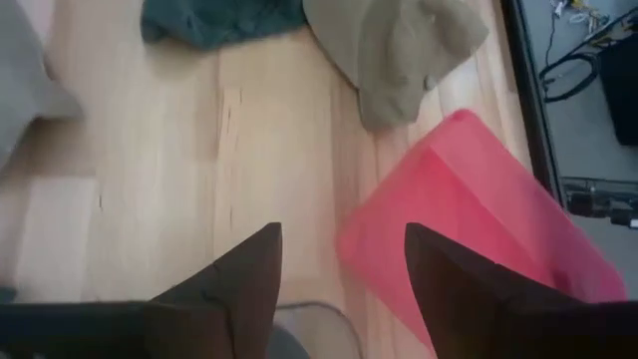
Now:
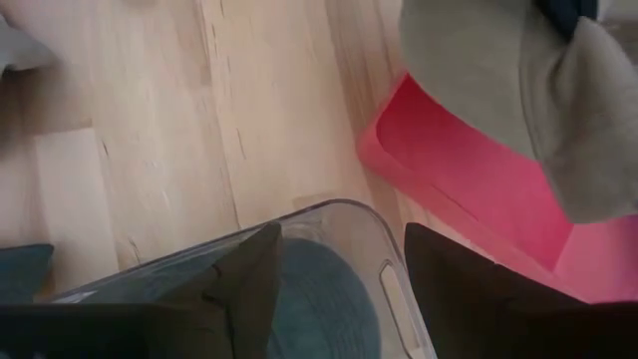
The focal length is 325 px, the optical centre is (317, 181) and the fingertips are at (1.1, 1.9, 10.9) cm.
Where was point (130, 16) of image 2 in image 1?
[158, 87]
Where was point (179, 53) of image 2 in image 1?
[194, 126]
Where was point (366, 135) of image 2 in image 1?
[346, 226]
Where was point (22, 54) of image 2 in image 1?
[52, 105]
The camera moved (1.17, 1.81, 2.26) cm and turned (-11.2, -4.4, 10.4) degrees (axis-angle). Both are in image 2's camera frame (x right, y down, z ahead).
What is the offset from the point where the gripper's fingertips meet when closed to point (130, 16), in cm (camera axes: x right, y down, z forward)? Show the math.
Match in image 1: (158, 87)
Lens distortion: small
With the camera's turn undone = (158, 87) rotated by (11.2, 4.4, -10.4) degrees = (158, 49)
Parallax in y = 49 − 16 = 33 px
Pixels from centre = 49 − 181 = -132 px
Depth = (focal length × move down − pixels from centre × move ahead) ÷ parallax = (325 × 1.81 − (-132) × 2.26) ÷ 33 = (588.25 − (-298.32)) ÷ 33 = 886.57 ÷ 33 = 26.9 cm
Right of the camera ≈ -15.7 cm
Down from the camera ≈ -13.9 cm
From the fingertips = (right, down, depth) − fingertips = (-15.7, -13.9, 26.9) − (1.1, 1.9, 10.9) = (-16.8, -15.8, 16.0) cm
Between the fingers? no
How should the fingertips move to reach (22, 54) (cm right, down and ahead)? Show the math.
Match in image 1: (52, 105)
Lens distortion: small
With the camera's turn undone = (52, 105) rotated by (11.2, 4.4, -10.4) degrees = (65, 89)
Parallax in x = 65 − 22 = 43 px
Pixels from centre = 65 − 317 = -252 px
Depth = (focal length × move right − pixels from centre × move ahead) ÷ parallax = (325 × 1.17 − (-252) × 2.26) ÷ 43 = (380.25 − (-569.52)) ÷ 43 = 949.77 ÷ 43 = 22.1 cm
Right of the camera ≈ -20.3 cm
Down from the camera ≈ -8.7 cm
From the fingertips = (right, down, depth) − fingertips = (-20.3, -8.7, 22.1) − (1.1, 1.9, 10.9) = (-21.4, -10.6, 11.2) cm
Between the fingers? no
